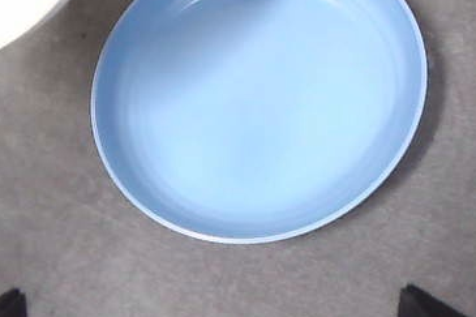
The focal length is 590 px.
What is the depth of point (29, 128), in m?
0.40
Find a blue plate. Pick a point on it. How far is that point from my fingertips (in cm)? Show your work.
Where the fingertips would meet: pixel (217, 306), depth ≈ 12.3 cm
Blue plate: pixel (258, 88), depth ≈ 36.5 cm
Ahead = object depth - fingertip depth = 36.5 - 12.3 = 24.2 cm
Right of the fingertips ≈ 2.8 cm
Down from the fingertips ≈ -7.8 cm
Distance = √(ahead² + right² + down²) = √(24.2² + 2.8² + (-7.8)²) = 25.6 cm
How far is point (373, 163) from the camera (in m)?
0.32
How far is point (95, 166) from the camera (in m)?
0.38
